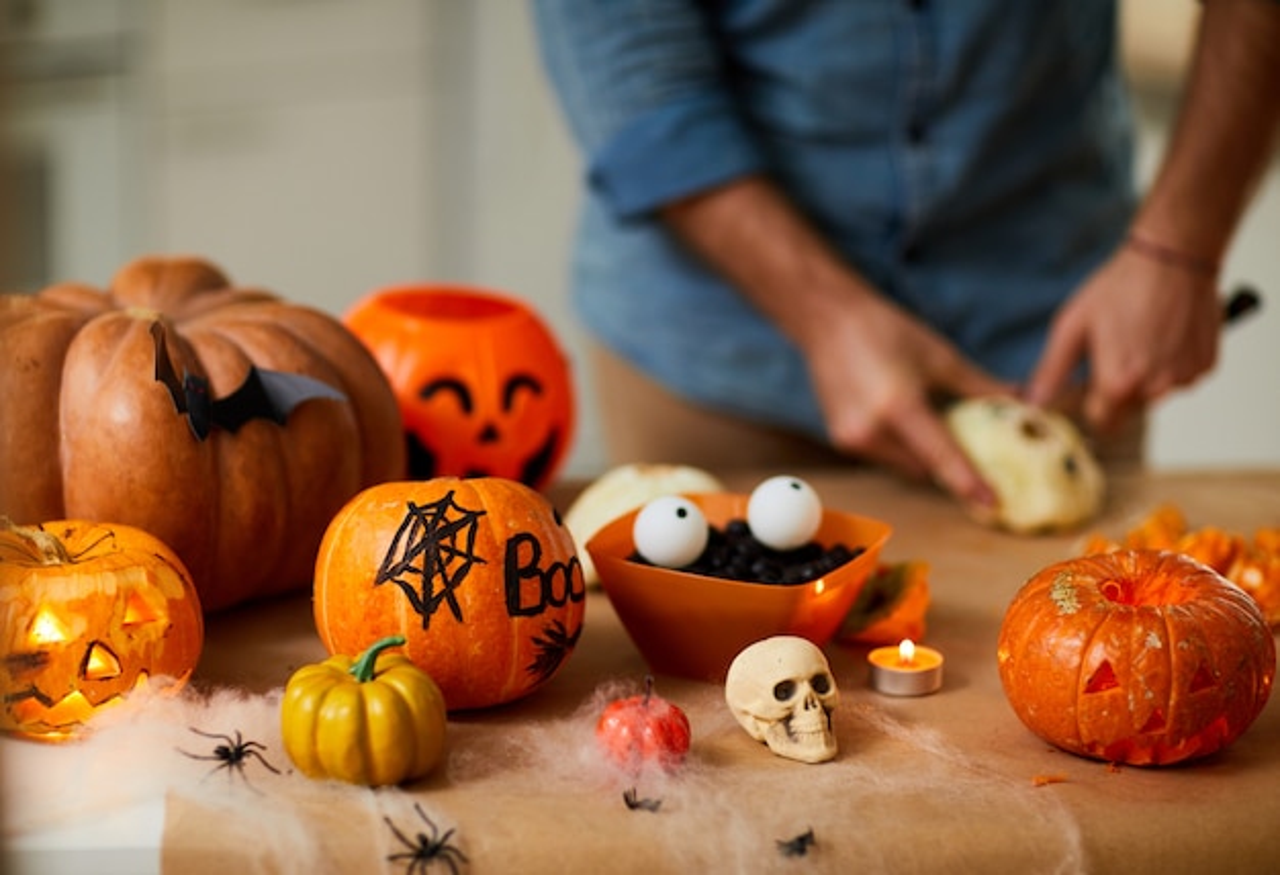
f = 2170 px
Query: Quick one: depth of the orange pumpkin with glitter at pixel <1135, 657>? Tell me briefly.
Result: Roughly 42.3 in.
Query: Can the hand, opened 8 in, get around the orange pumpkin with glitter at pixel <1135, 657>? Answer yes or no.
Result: Yes.
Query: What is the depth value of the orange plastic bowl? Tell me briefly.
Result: It's roughly 46.3 in from the lens.
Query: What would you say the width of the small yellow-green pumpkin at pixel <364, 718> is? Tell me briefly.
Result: I'd put it at 3.1 in.
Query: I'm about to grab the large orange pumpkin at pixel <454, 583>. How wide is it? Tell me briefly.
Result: Approximately 5.6 in.
